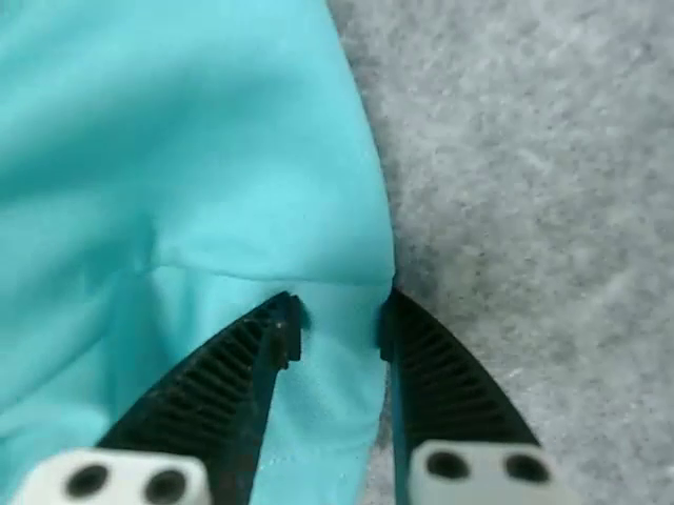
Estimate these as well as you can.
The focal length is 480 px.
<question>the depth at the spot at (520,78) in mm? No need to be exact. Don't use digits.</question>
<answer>One hundred one millimetres.</answer>
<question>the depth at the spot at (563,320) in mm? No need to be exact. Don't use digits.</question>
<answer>One hundred thirty millimetres.</answer>
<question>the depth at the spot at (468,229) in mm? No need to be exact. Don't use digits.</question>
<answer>One hundred eighteen millimetres.</answer>
